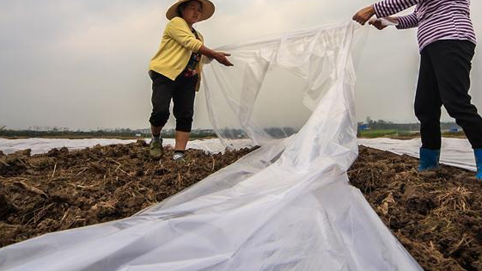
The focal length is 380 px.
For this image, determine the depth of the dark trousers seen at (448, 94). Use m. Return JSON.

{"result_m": 2.21}

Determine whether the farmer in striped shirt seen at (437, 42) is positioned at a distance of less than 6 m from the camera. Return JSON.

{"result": true}

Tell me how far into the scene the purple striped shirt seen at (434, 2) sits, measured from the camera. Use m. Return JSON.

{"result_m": 2.34}

